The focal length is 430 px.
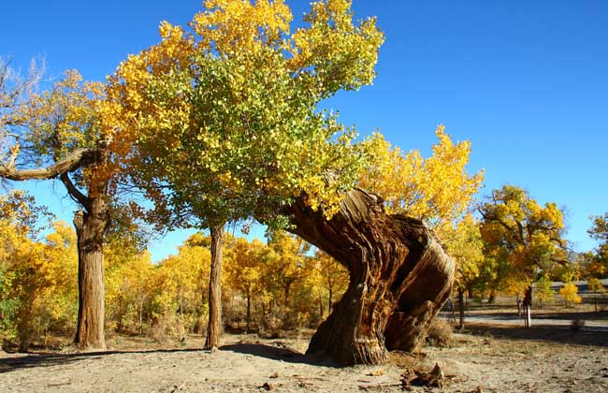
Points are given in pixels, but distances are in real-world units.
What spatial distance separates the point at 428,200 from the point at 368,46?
7.01 m

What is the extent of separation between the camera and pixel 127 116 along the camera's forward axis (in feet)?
34.1

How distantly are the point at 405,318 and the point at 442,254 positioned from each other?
6.44 feet

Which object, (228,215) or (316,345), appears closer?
(228,215)

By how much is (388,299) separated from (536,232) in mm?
24014

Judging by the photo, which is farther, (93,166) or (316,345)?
(93,166)

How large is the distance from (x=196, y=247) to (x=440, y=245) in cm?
2903

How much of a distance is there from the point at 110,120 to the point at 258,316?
27.9 metres

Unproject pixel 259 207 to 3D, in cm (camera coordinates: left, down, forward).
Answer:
(96, 23, 941)

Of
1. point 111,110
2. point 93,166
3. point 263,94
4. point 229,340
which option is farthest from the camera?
point 229,340

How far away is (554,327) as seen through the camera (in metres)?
24.9

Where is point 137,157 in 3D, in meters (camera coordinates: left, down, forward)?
(3.84, -0.89, 9.98)

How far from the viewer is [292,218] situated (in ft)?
34.4

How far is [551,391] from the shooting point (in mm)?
7758

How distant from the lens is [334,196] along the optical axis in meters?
9.16

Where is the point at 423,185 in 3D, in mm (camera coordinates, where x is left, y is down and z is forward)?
(-4116, -371, 15000)

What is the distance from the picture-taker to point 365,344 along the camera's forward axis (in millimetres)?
10312

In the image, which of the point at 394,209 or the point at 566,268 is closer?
the point at 394,209

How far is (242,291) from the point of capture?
1289 inches

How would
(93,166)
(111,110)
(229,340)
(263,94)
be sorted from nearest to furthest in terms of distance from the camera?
(263,94) → (111,110) → (93,166) → (229,340)

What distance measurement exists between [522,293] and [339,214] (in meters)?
19.7

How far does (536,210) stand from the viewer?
30.4 metres

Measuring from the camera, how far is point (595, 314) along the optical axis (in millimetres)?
33094
